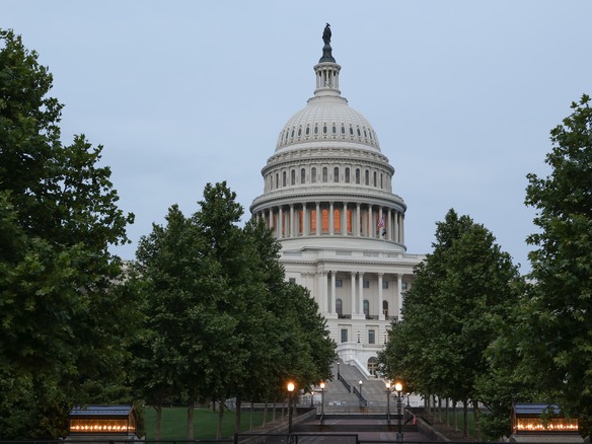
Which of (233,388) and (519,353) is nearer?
(519,353)

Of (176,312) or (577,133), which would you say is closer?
(577,133)

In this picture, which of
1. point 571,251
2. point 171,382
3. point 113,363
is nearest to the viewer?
point 571,251

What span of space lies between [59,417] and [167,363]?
19.3 ft

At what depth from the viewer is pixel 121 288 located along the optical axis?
78.9ft

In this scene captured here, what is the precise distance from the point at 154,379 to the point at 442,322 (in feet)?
44.9

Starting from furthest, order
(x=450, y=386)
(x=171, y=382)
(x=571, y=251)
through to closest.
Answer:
(x=450, y=386) > (x=171, y=382) > (x=571, y=251)

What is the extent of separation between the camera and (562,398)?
74.1ft

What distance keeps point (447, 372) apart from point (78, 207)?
2220 centimetres

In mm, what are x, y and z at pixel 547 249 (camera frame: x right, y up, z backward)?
(5874, -650, -22616)

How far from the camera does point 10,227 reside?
20681mm

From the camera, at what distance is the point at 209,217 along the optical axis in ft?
139

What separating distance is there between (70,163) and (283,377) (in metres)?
34.6

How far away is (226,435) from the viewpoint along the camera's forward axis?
178 ft

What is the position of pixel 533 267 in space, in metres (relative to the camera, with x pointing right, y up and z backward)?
(5.37, -1.02, -21.90)

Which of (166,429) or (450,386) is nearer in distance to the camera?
(450,386)

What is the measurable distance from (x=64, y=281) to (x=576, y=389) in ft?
37.4

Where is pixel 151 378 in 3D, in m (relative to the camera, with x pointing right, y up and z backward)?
(-5.56, -6.03, -37.31)

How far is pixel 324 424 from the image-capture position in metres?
72.2

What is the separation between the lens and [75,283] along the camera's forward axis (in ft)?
73.8

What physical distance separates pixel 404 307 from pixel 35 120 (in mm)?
53585

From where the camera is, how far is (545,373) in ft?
72.4

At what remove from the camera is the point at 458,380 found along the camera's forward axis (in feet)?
139
